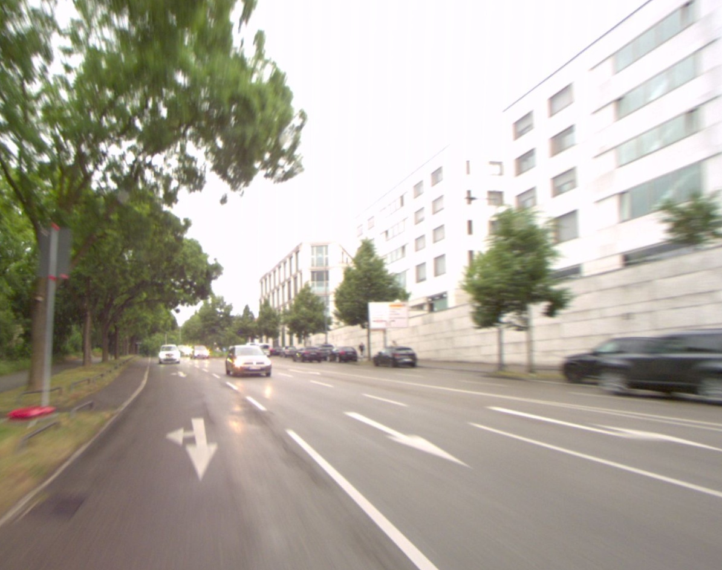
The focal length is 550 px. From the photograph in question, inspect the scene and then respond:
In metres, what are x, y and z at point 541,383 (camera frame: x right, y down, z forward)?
(7.07, 4.30, 25.94)

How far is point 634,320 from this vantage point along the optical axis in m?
31.6

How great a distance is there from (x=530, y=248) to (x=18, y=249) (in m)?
28.0

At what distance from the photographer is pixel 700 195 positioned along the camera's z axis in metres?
30.6

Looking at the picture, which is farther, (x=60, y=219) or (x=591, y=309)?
(x=591, y=309)

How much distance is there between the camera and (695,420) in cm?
1393

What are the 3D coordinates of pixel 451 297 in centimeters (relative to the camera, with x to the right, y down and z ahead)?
(758, 147, 5724)

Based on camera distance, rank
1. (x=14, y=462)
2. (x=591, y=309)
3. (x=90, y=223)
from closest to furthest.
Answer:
(x=14, y=462), (x=90, y=223), (x=591, y=309)

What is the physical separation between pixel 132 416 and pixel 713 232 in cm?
2758

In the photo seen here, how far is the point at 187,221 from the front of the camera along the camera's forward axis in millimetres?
20035

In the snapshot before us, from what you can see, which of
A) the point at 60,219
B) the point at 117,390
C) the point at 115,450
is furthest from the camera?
the point at 117,390

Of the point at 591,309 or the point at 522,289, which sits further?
the point at 591,309

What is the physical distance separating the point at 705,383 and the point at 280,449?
11882mm

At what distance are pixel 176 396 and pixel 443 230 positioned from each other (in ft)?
153

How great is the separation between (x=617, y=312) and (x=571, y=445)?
2473 centimetres

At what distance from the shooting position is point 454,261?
57086 millimetres

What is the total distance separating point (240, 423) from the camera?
11382mm

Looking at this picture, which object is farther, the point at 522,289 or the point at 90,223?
the point at 522,289

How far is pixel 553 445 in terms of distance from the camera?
9.56m

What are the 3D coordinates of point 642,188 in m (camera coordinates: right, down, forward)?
(15.20, -5.27, 38.63)

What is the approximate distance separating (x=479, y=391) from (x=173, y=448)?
14.1m

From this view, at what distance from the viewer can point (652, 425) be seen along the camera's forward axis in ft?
40.4

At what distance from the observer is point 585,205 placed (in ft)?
140
